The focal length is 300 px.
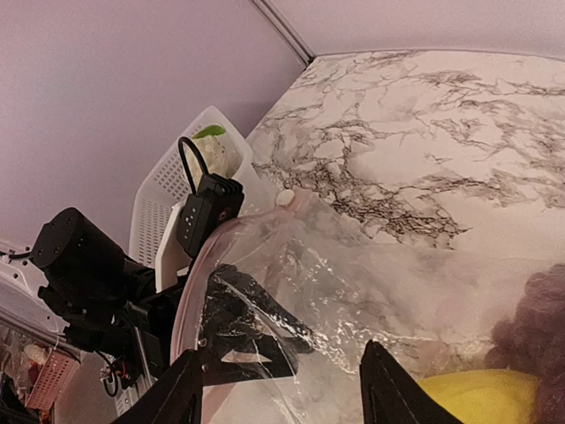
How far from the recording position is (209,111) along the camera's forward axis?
2.010 ft

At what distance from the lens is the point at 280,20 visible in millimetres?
659

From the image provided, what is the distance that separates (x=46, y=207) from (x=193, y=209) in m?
0.58

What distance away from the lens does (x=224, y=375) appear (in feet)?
0.55

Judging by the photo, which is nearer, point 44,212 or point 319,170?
point 319,170

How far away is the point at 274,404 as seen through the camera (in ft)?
0.89

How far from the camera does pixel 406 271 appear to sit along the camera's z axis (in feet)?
0.88

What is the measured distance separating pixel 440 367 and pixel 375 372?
0.18 metres

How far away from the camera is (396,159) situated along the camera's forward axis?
35.0cm

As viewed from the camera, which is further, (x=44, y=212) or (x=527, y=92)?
(x=44, y=212)

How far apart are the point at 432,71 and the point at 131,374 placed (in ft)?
2.29

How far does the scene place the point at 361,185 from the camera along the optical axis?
36.6cm

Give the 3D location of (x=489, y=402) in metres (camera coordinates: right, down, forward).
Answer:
(0.156, 0.140, 0.152)

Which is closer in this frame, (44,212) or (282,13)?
(44,212)

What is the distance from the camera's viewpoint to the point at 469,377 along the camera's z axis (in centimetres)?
17.0

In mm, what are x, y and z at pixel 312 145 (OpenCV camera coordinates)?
(61, -103, 480)

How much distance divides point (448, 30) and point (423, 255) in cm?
37.2

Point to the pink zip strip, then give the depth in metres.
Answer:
(199, 275), 0.174 metres
